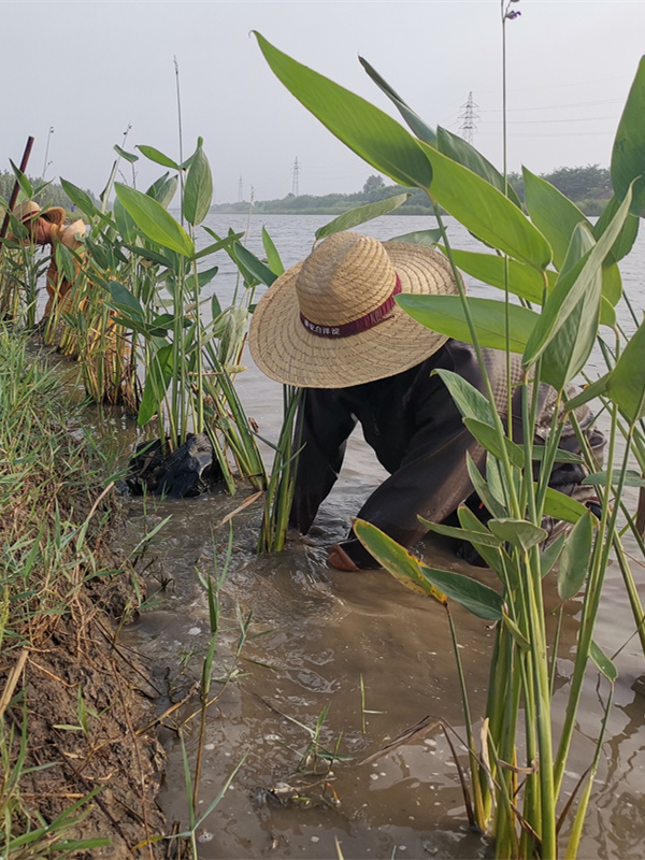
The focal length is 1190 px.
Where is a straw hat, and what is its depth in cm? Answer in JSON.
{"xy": [347, 314], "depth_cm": 225.4}
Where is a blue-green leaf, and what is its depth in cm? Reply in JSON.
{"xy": [354, 120], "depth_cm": 146.2}
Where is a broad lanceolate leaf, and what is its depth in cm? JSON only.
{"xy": [573, 288], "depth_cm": 141.1}
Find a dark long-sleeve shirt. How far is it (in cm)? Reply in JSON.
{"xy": [399, 444], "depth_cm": 258.9}
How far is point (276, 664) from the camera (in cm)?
214.0
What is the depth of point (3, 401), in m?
2.524
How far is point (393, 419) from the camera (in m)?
2.526
